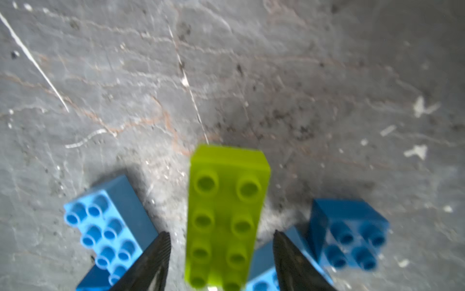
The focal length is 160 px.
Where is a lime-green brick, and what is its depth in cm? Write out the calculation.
Position in the image: (230, 172)
Edge pixels: (187, 215), (258, 222)
Apparent span = √((258 - 187)² + (222 - 215)²) = 71 px
Physical span ≈ 3.0 cm
Distance = focal length × physical span / apparent span = 160 × 3.0 / 71 = 6.8 cm
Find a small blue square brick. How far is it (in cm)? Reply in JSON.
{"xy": [262, 280], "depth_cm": 10.4}
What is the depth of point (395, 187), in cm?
10.2
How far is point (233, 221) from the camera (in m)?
0.07
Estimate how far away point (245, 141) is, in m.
0.10
